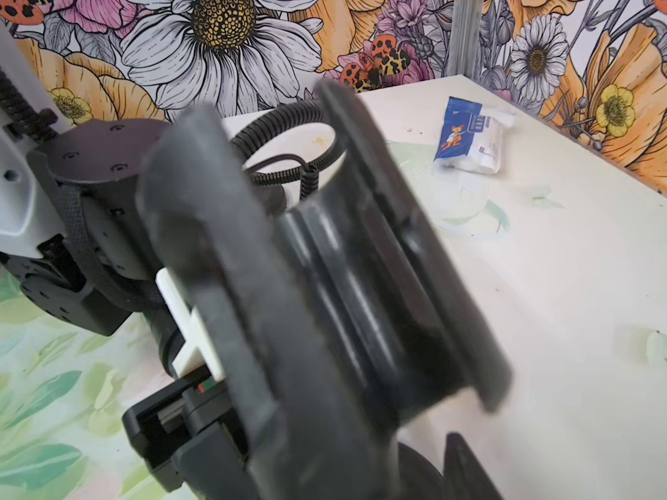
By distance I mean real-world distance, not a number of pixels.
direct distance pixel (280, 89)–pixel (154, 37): 19.9 cm.
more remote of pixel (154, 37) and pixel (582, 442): Pixel (154, 37).
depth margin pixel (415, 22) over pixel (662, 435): 44.6 cm.
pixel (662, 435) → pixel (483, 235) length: 20.4 cm.
